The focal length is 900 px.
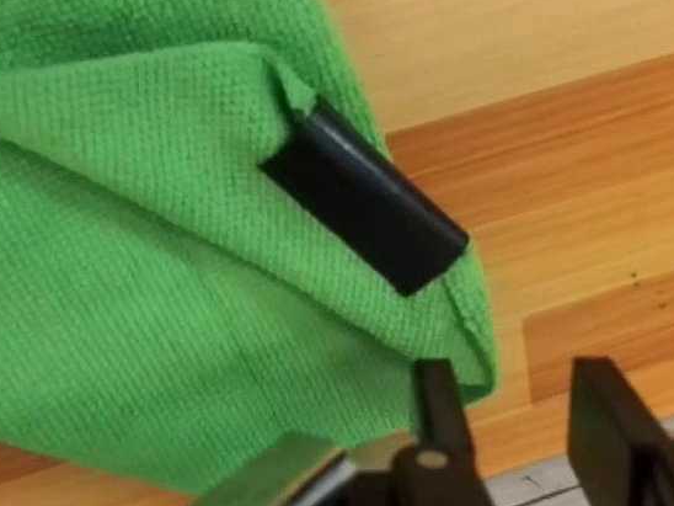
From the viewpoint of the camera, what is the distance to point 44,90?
0.166 m

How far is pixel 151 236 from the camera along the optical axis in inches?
7.64

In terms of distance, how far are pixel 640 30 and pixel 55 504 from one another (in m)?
0.185

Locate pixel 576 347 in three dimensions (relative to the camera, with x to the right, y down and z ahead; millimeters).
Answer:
(65, 26, 239)

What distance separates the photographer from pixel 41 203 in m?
0.186

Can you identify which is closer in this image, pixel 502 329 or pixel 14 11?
pixel 14 11

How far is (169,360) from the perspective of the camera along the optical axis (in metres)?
0.199

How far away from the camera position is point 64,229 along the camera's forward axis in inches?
7.44

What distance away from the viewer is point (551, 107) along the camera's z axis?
214mm

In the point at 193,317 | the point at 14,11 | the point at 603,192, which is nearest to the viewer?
the point at 14,11

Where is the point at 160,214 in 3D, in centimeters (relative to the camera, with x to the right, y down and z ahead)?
(-3.5, -0.7, 18.5)

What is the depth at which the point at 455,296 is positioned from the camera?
0.198m

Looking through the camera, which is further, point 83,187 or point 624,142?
point 624,142

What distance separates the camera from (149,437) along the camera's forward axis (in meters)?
0.206

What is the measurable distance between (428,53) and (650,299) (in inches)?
3.65

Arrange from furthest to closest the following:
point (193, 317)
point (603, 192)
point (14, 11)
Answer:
point (603, 192) → point (193, 317) → point (14, 11)

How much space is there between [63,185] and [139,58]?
0.035 metres

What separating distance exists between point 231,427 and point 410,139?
0.258ft

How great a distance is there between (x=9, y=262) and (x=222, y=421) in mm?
58

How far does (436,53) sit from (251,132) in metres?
0.052

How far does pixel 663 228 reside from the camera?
23.3 centimetres

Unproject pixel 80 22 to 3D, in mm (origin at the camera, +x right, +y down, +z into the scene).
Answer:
(-48, -43, 175)

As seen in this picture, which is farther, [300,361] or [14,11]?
[300,361]
